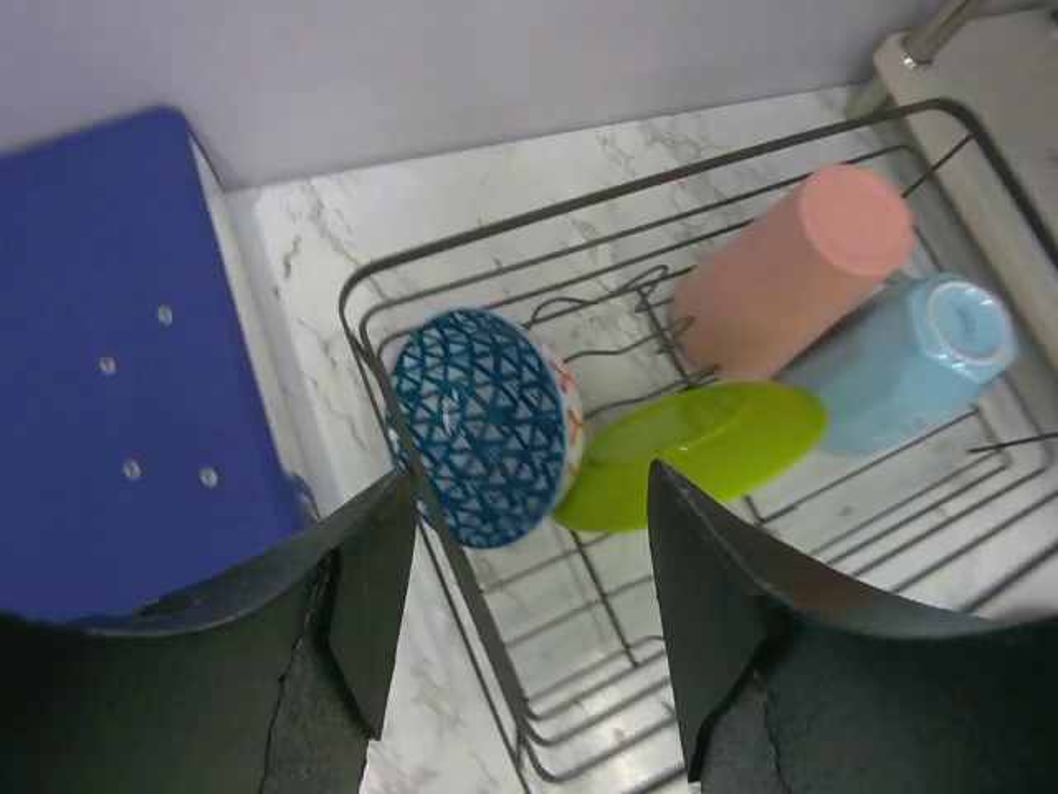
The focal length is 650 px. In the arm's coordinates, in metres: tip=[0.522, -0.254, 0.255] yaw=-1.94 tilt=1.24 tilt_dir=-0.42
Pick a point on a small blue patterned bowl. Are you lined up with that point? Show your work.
Small blue patterned bowl: pixel (490, 404)
Where the gripper would land if lowered vertically: (474, 577)
Offset right in the picture: about 0.000 m
Offset up in the picture: about 0.072 m
Picture right, in the arm's axes = (cos(yaw), sin(yaw)) = (cos(-1.94), sin(-1.94)) = (-0.361, -0.933)
Picture up, in the arm's axes = (-sin(yaw), cos(yaw)) = (0.933, -0.361)
Move = offset right * picture right + offset up * picture up = 0.000 * (-0.361, -0.933) + 0.072 * (0.933, -0.361) = (0.067, -0.026) m
Goal = tip + move = (0.522, -0.254) + (0.067, -0.026) = (0.589, -0.280) m
Length of the move = sqrt(0.067^2 + (-0.026)^2) = 0.072 m
Lined up (within 0.02 m)? 0.072 >= 0.02, so no
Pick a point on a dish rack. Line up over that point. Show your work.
Dish rack: pixel (943, 525)
Where the gripper would land if lowered vertically: (474, 577)
Offset right in the picture: about 0.321 m
Offset up in the picture: about 0.037 m
Picture right, in the arm's axes = (cos(yaw), sin(yaw)) = (cos(-1.94), sin(-1.94)) = (-0.361, -0.933)
Picture up, in the arm's axes = (-sin(yaw), cos(yaw)) = (0.933, -0.361)
Move = offset right * picture right + offset up * picture up = 0.321 * (-0.361, -0.933) + 0.037 * (0.933, -0.361) = (-0.081, -0.313) m
Goal = tip + move = (0.522, -0.254) + (-0.081, -0.313) = (0.441, -0.567) m
Length of the move = sqrt((-0.081)^2 + (-0.313)^2) = 0.323 m
Lined up already (within 0.02 m)? 0.323 >= 0.02, so no
